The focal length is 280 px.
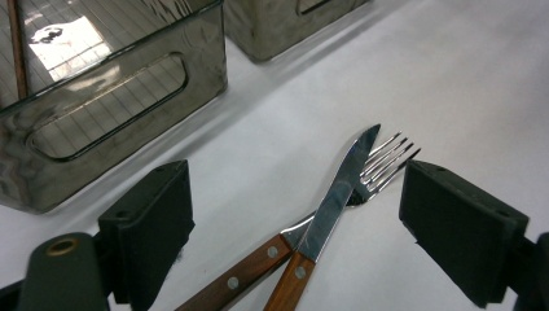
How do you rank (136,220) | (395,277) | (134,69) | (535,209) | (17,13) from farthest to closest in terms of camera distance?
(17,13), (535,209), (395,277), (134,69), (136,220)

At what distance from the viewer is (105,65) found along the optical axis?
4.84 inches

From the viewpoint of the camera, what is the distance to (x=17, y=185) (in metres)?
0.136

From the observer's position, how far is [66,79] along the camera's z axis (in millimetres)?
116

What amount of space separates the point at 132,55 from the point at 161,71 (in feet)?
0.289

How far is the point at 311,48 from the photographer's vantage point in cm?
23.8

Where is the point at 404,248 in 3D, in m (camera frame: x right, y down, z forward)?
(0.081, 0.057, 0.173)

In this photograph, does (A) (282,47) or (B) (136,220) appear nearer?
(B) (136,220)

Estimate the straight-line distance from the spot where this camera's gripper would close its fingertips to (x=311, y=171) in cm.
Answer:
7.9

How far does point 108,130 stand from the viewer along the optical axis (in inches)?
7.46

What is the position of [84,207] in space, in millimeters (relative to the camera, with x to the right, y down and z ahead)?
(-115, 32, 170)

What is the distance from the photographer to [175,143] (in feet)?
0.630

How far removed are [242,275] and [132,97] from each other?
0.145 metres

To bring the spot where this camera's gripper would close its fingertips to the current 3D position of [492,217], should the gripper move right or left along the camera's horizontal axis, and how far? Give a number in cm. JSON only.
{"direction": "right", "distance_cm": 4.0}

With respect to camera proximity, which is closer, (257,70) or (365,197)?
(365,197)

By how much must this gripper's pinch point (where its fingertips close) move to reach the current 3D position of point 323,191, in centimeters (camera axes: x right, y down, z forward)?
(2.3, 1.6, 7.2)

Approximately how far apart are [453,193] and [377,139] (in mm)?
137

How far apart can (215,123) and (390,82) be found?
0.144m

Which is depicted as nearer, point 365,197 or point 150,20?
point 365,197

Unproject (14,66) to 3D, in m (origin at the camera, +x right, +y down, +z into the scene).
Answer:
(-0.191, -0.065, 0.205)

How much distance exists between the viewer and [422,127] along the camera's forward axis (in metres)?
0.212

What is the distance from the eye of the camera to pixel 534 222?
18.6 cm

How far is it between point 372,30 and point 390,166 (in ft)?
0.438

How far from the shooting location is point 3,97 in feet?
0.635

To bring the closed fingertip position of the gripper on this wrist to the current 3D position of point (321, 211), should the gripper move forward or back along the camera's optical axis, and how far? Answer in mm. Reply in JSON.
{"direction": "forward", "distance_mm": 62}

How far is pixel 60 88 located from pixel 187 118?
3.50 inches

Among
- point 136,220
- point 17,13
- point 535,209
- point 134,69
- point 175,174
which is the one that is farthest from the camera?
point 17,13
